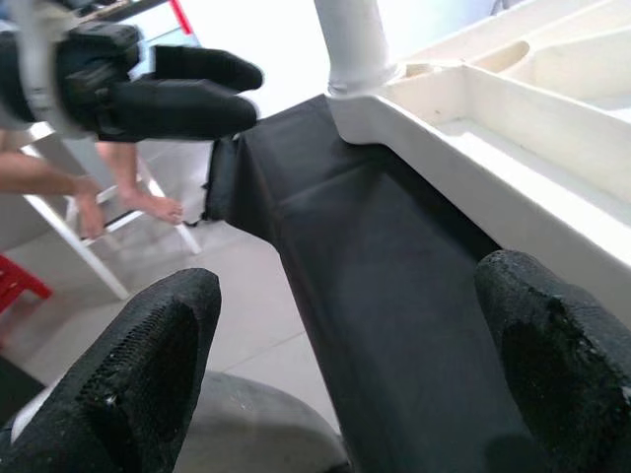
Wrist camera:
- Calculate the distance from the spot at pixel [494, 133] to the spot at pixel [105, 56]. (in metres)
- Straight line: 0.221 m.
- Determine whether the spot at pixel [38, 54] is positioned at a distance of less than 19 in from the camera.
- Yep.
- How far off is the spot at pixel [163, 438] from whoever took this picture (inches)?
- 2.8 in.
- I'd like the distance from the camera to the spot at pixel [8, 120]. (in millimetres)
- Roughly 216 mm.
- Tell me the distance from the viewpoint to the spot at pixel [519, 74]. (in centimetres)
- Close to 23.4 cm.
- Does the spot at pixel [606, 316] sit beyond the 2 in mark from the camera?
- Yep.
